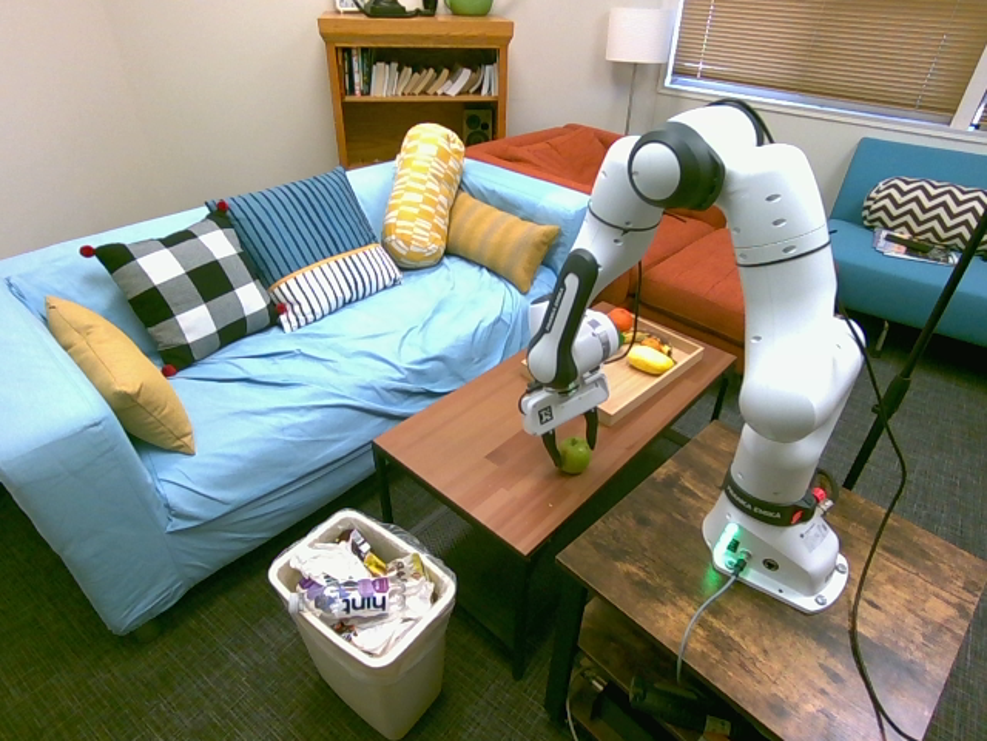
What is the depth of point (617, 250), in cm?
91.5
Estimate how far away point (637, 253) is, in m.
0.93
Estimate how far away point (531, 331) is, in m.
1.15
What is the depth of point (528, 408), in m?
1.16
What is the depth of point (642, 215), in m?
0.88
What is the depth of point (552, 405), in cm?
118.9
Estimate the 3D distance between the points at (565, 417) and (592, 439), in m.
0.10
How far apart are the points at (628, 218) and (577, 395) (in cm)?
42.7
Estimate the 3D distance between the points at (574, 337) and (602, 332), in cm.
9.8
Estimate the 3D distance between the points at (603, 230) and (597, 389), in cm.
41.1
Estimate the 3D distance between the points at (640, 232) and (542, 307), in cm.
26.3
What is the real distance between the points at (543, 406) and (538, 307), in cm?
19.3
